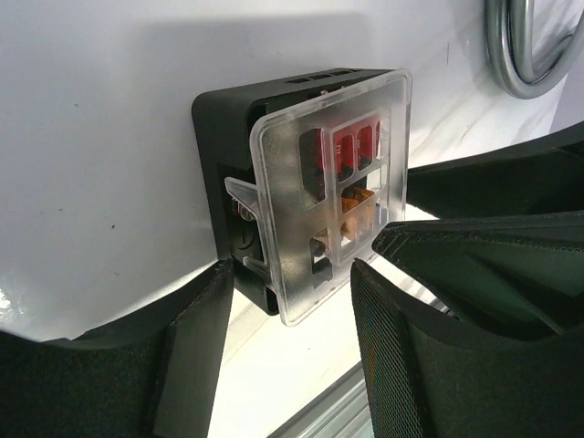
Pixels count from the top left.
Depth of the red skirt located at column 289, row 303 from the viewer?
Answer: This image doesn't seem to have a red skirt in it.
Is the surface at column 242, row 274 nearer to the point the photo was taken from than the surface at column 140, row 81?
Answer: no
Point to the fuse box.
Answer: column 310, row 192
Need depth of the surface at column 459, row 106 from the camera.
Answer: around 0.274 meters
